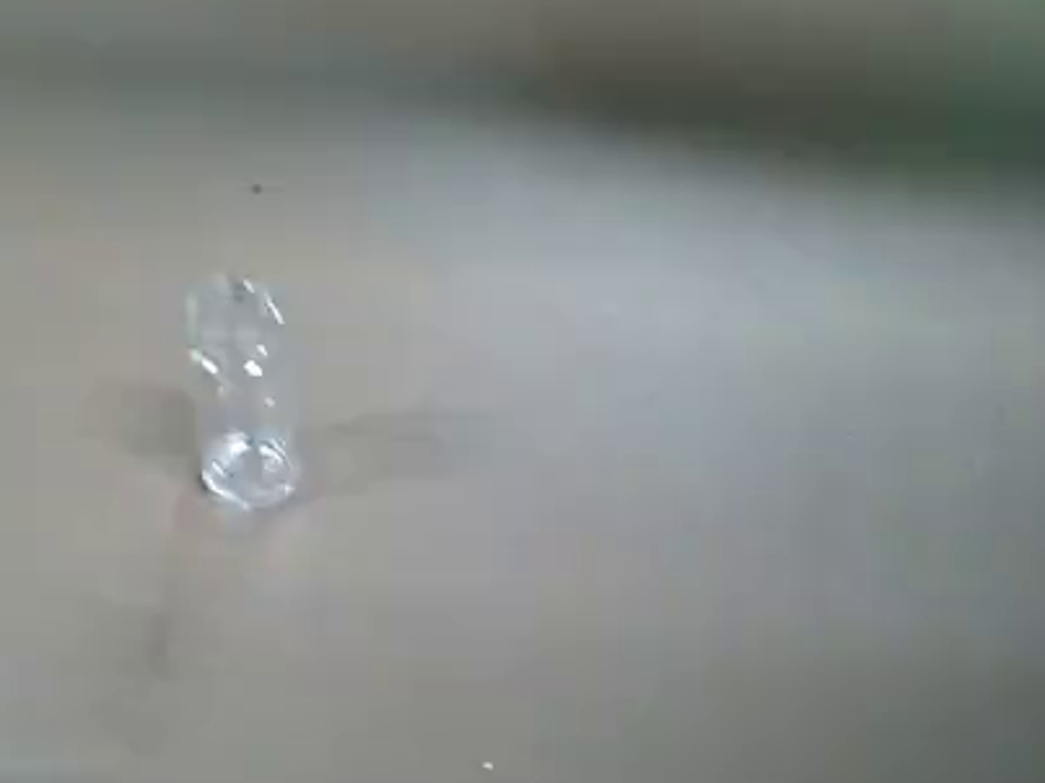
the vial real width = 0.031 meters
